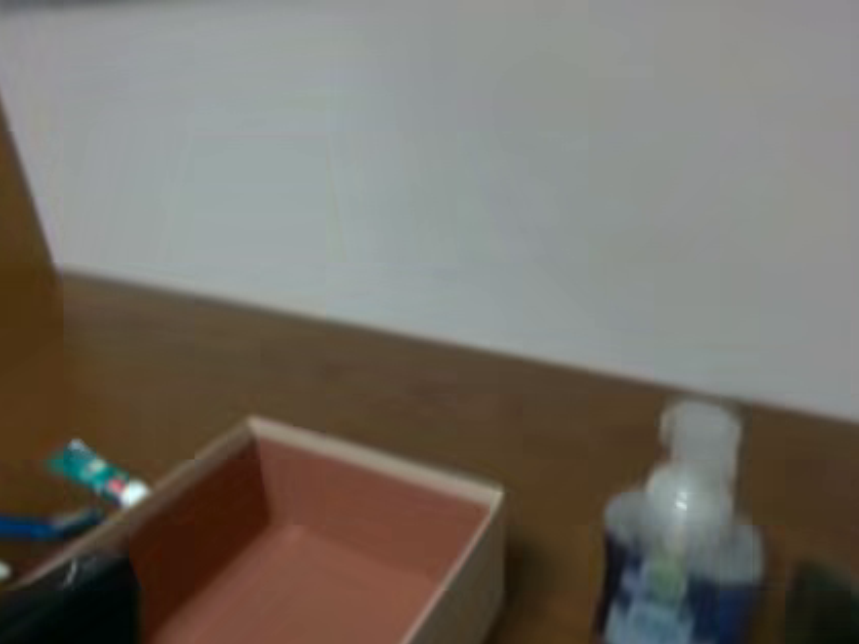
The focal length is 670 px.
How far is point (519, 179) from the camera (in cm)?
61.9
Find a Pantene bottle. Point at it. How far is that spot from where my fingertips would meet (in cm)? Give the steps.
Where the fingertips would meet: at (449, 610), depth: about 9.5 cm
Pantene bottle: at (683, 581), depth: about 32.4 cm
Ahead = object depth - fingertip depth = 32.4 - 9.5 = 22.9 cm
Right of the fingertips: about 11.4 cm
Down from the fingertips: about 7.0 cm
Total distance = sqrt(ahead^2 + right^2 + down^2) = sqrt(22.9^2 + 11.4^2 + 7.0^2) = 26.5 cm
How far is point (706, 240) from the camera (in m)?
0.566
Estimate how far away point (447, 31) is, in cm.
58.8
